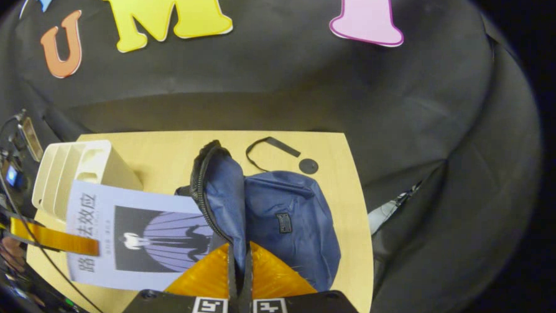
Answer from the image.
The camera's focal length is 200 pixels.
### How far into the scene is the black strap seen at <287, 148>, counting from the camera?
Approx. 59.5 centimeters.

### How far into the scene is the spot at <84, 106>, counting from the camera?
Approx. 47.0 centimeters.

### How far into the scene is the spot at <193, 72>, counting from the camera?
Approx. 44.7 centimeters.

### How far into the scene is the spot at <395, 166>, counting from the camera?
Approx. 68.2 centimeters.

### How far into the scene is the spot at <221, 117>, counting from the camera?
Approx. 58.1 centimeters.

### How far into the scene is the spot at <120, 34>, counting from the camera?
Approx. 31.7 centimeters.

